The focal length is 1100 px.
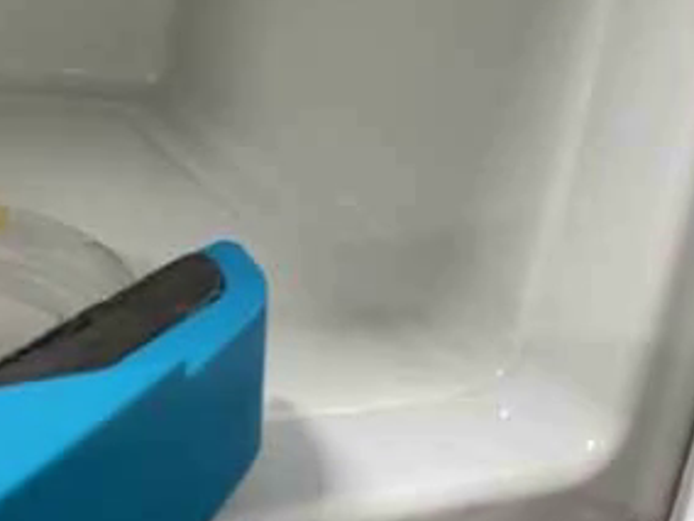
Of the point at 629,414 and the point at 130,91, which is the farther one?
the point at 130,91

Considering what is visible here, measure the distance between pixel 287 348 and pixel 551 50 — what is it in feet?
0.29

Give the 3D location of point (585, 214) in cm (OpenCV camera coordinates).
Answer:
(4.9, -1.0, 22.8)

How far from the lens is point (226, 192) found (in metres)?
0.33

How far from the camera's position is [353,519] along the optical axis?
0.19m

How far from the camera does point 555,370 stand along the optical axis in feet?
0.77

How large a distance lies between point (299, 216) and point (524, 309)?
0.306 feet

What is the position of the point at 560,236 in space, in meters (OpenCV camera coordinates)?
(0.045, -0.005, 0.234)

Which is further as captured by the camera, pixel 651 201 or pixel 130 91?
pixel 130 91

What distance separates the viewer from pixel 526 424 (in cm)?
22.8

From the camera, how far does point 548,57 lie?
236mm

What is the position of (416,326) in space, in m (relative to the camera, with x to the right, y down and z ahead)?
(0.017, 0.016, 0.266)

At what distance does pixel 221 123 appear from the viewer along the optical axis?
1.183 feet

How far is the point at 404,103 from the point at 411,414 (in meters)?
0.09

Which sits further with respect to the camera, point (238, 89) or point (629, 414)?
point (238, 89)

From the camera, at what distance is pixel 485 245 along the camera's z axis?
253 millimetres

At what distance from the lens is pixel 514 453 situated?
0.22 meters

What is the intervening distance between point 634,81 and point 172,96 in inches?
8.44

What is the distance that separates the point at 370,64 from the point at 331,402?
0.10 metres

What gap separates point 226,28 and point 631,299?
0.19 metres

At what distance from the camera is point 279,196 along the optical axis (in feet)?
1.06
